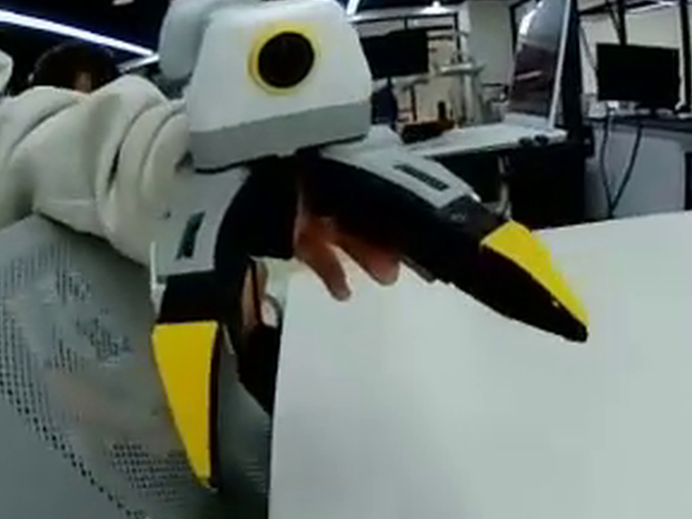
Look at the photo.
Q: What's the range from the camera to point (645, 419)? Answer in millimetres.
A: It's roughly 247 millimeters from the lens.
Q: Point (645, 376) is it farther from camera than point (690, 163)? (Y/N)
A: N
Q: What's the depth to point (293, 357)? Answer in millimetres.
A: It's about 414 millimeters away.
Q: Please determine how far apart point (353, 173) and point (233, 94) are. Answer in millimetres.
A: About 56 millimeters, straight-line.
